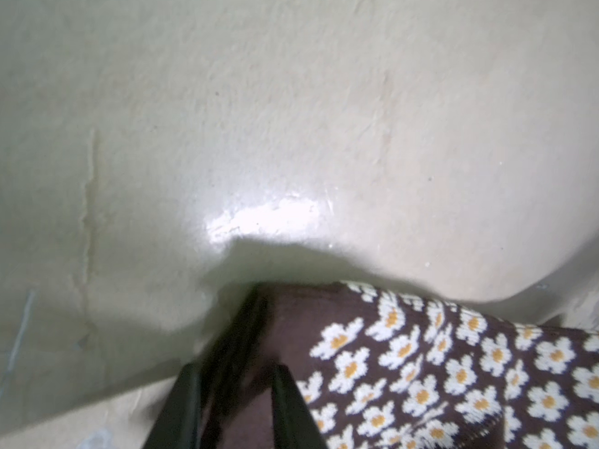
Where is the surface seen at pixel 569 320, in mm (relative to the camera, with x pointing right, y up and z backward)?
(181, -60, -251)

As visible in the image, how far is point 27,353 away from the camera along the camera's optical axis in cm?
6.5

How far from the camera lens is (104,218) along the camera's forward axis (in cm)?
6.3

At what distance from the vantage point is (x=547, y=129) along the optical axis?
0.14 m

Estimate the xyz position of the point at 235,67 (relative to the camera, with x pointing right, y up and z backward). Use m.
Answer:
(-0.015, 0.034, -0.066)

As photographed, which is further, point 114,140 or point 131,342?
point 131,342

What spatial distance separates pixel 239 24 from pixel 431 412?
0.19 m

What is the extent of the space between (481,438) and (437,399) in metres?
0.05

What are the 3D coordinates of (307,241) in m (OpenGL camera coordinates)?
(0.002, -0.005, -0.098)

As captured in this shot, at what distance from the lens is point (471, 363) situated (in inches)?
6.97

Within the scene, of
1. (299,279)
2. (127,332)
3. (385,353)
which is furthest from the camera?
(385,353)

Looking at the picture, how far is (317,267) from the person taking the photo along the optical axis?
4.12 inches

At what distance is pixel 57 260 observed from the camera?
0.06 m

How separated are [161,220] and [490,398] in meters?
0.20

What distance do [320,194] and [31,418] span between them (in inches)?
3.82

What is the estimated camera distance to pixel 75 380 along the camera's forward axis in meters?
0.07

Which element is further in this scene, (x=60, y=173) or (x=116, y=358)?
(x=116, y=358)

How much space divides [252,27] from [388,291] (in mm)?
99

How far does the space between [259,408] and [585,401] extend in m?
0.20

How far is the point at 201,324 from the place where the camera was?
0.292ft

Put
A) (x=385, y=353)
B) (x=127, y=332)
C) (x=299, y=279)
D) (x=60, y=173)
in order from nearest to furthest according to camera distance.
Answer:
(x=60, y=173), (x=127, y=332), (x=299, y=279), (x=385, y=353)

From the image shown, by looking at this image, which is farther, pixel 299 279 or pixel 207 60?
pixel 299 279

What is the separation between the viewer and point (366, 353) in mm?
125
